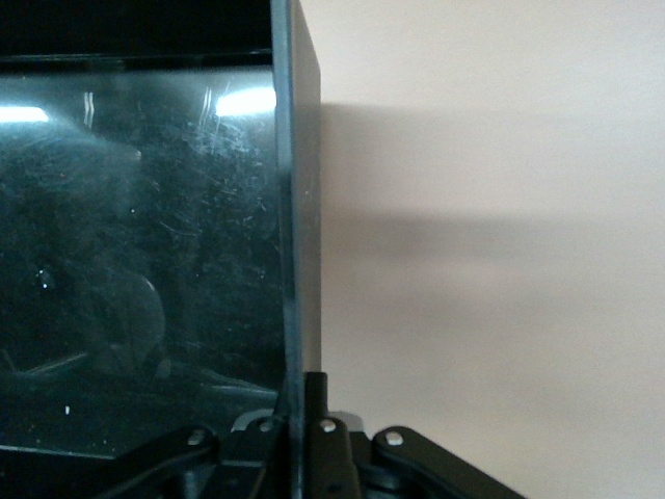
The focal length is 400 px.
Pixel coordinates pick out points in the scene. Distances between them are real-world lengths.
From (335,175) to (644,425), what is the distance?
0.322 metres

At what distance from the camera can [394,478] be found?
104mm

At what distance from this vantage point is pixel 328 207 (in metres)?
0.276

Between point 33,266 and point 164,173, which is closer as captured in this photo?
point 164,173

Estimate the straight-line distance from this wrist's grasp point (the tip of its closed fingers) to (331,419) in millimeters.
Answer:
45

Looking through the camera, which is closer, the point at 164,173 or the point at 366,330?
the point at 164,173

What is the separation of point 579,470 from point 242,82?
390 mm

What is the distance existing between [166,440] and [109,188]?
147 mm

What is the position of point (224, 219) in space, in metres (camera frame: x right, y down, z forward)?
(-0.057, -0.016, 0.207)

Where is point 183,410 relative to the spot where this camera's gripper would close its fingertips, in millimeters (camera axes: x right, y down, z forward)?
(-80, 35, 75)

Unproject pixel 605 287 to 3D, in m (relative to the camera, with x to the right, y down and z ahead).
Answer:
(0.200, 0.027, 0.296)

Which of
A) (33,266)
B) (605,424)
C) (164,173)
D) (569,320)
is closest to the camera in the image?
(164,173)

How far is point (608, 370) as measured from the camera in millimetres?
312

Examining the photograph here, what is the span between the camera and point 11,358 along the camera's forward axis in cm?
24.3

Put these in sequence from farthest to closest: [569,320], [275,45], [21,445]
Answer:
[569,320] > [21,445] > [275,45]

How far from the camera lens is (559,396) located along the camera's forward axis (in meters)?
0.317

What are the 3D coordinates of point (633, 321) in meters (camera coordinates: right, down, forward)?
(0.227, 0.054, 0.303)

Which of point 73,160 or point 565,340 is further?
point 565,340

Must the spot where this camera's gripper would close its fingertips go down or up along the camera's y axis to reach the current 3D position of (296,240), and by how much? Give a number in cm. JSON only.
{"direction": "up", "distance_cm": 6.3}

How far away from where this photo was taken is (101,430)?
24.6cm

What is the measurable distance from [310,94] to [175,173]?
3.87 inches

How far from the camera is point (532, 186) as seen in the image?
0.909 feet

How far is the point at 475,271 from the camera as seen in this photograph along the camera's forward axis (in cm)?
29.1

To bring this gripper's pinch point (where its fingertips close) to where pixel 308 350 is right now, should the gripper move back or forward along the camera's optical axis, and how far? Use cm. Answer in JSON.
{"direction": "back", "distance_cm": 2.6}

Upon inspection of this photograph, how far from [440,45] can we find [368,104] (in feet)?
0.190

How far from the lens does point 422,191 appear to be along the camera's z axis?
0.276m

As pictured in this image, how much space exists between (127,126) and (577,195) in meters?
0.285
